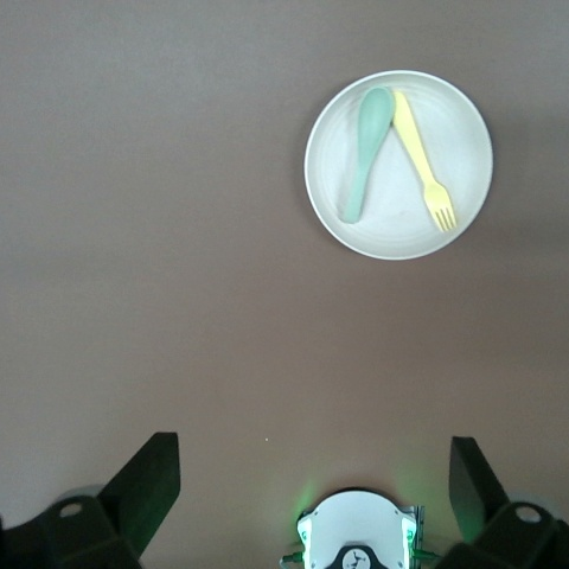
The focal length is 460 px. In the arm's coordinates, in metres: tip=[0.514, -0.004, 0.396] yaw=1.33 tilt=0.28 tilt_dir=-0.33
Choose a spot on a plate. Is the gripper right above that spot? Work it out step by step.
Plate: pixel (459, 142)
Spot straight below the gripper: (342, 220)
Gap right in the picture ~ 0.128 m
Gap up in the picture ~ 0.085 m
Picture right, in the arm's axes = (cos(yaw), sin(yaw)) = (cos(1.33), sin(1.33)) = (0.238, 0.971)
Picture up, in the arm's axes = (-sin(yaw), cos(yaw)) = (-0.971, 0.238)
Move = gap right * picture right + gap up * picture up = 0.128 * (0.238, 0.971) + 0.085 * (-0.971, 0.238) = (-0.052, 0.145) m
Goal = tip + move = (0.514, -0.004) + (-0.052, 0.145) = (0.462, 0.141) m
Distance to move = sqrt((-0.052)**2 + 0.145**2) = 0.154 m
Lined up (within 0.02 m)? 0.154 >= 0.02, so no
